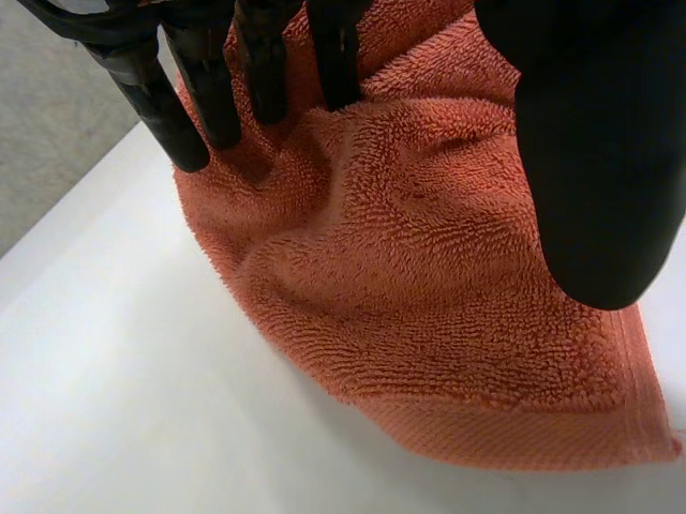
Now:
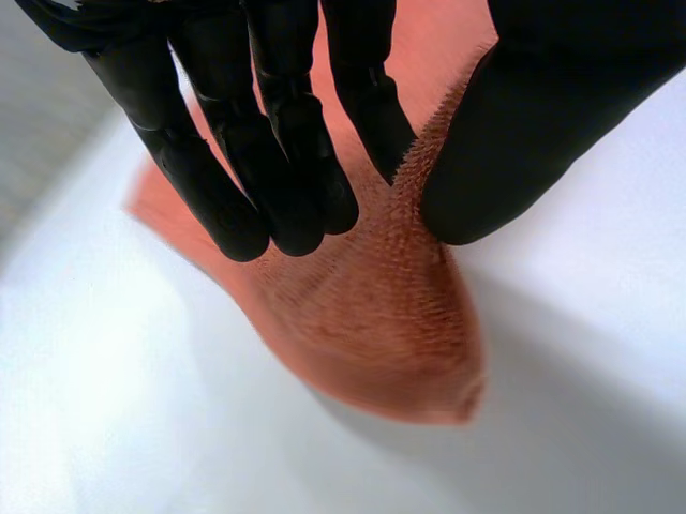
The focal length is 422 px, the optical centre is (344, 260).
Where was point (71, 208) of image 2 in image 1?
[27, 257]
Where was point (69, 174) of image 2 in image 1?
[38, 212]
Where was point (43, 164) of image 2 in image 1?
[8, 200]
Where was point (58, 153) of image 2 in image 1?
[27, 189]
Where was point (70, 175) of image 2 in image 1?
[39, 213]
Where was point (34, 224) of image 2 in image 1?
out of view
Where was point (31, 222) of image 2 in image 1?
out of view
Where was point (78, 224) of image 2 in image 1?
[27, 281]
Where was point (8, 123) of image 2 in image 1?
out of view
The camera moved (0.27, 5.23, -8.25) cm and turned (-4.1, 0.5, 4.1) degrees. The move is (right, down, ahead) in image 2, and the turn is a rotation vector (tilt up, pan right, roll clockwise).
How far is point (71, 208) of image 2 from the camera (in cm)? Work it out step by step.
Match in image 1: (27, 257)
Lens distortion: small
With the camera's turn undone = (27, 257) rotated by (4.1, -0.5, -4.1) degrees = (20, 250)
Disparity in x = 20 - 71 = -51 px
Pixels from centre = 20 - 344 = -324 px
Depth = (focal length · move right - pixels from centre · move ahead) / disparity = (422 · 0.27 - (-324) · (-8.25)) / (-51) = (113.94 - 2673) / (-51) = -2559.06 / (-51) = 50.2 cm
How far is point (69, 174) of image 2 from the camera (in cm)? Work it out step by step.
Match in image 1: (38, 212)
Lens distortion: small
With the camera's turn undone = (38, 212) rotated by (4.1, -0.5, -4.1) degrees = (26, 203)
Disparity in x = 26 - 69 = -43 px
Pixels from centre = 26 - 344 = -318 px
Depth = (focal length · move right - pixels from centre · move ahead) / disparity = (422 · 0.27 - (-318) · (-8.25)) / (-43) = (113.94 - 2623.5) / (-43) = -2509.56 / (-43) = 58.4 cm
